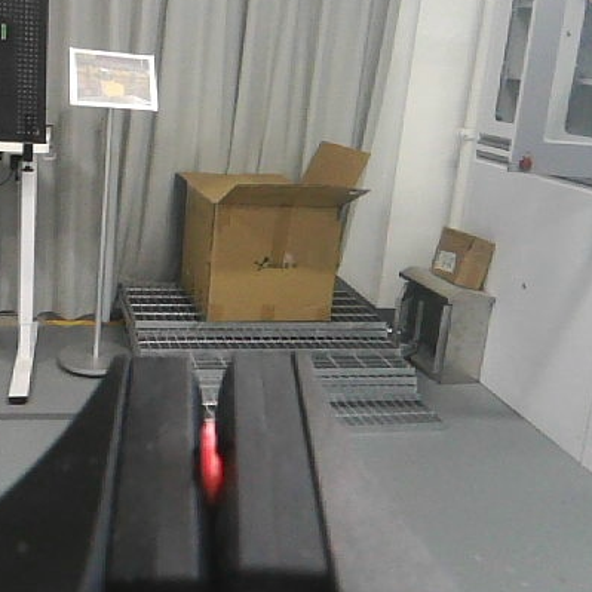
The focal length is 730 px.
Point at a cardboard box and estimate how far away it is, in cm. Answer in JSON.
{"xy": [261, 232], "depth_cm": 257.6}
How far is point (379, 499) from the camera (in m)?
0.086
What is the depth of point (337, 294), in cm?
307.7
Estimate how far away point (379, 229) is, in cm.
326.0
